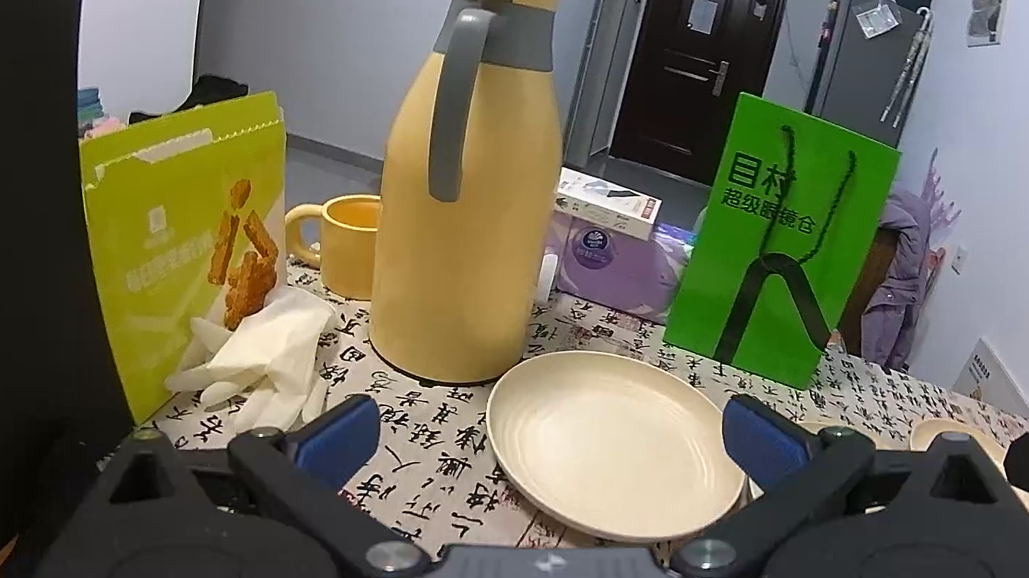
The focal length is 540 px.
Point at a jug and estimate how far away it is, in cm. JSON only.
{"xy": [473, 159], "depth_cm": 36.0}
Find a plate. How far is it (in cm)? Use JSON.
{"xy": [613, 445], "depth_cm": 41.1}
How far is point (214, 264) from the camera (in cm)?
35.7
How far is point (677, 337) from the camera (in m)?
0.575
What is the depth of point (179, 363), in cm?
33.0
